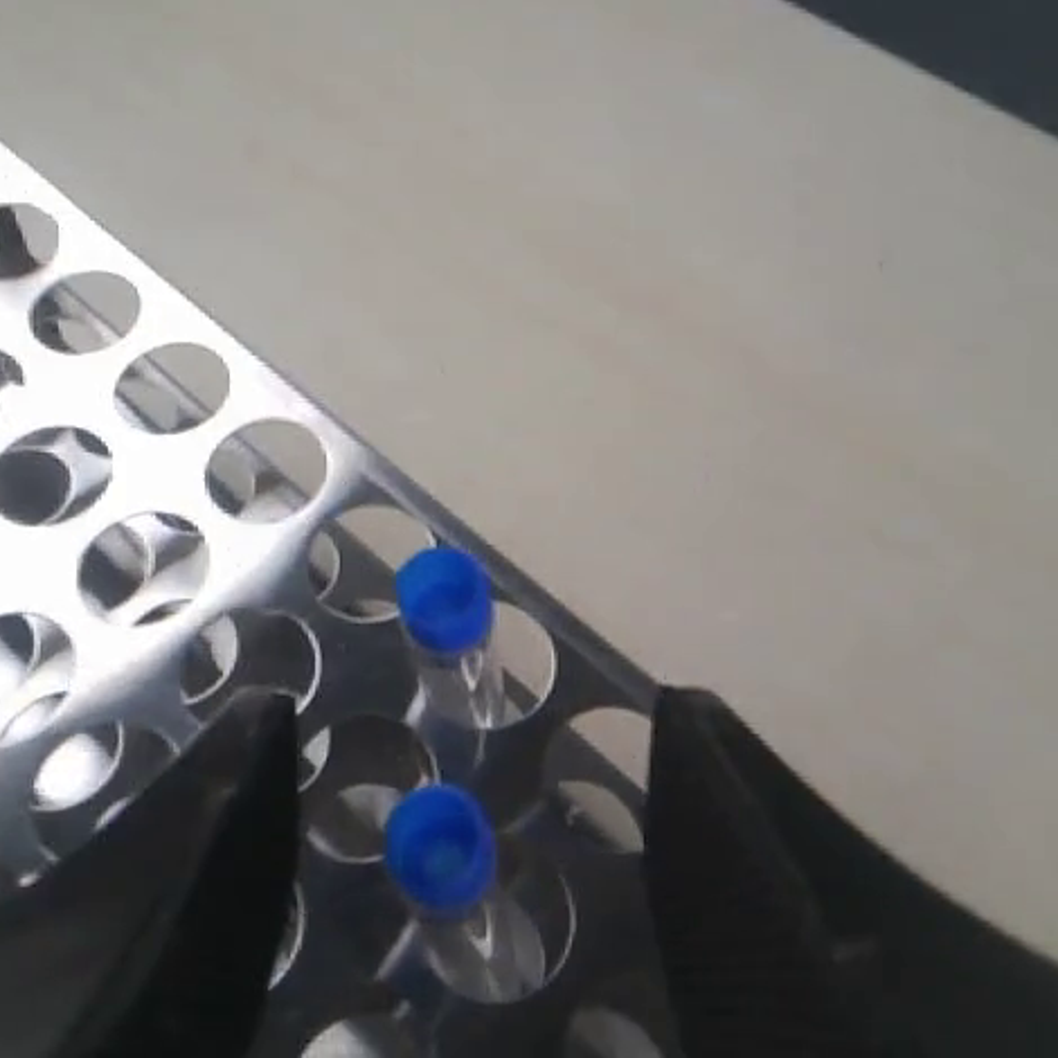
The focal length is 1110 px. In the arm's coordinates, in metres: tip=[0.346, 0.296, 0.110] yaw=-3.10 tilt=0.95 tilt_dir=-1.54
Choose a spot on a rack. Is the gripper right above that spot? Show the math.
Rack: at (196, 428)
Spot straight below the gripper: (476, 786)
Offset right in the picture ≈ -0.050 m
Offset up in the picture ≈ 0.077 m
Picture right, in the arm's axes = (cos(yaw), sin(yaw)) = (cos(-3.10), sin(-3.10)) = (-0.999, -0.042)
Picture up, in the arm's axes = (-sin(yaw), cos(yaw)) = (0.042, -0.999)
Move = offset right × picture right + offset up × picture up = -0.050 × (-0.999, -0.042) + 0.077 × (0.042, -0.999) = (0.053, -0.075) m
Target = tip + move = (0.346, 0.296) + (0.053, -0.075) = (0.399, 0.221) m
Distance to move = √(0.053² + (-0.075)²) = 0.092 m
Lined up (within 0.02 m)? 0.092 ≥ 0.02, so no
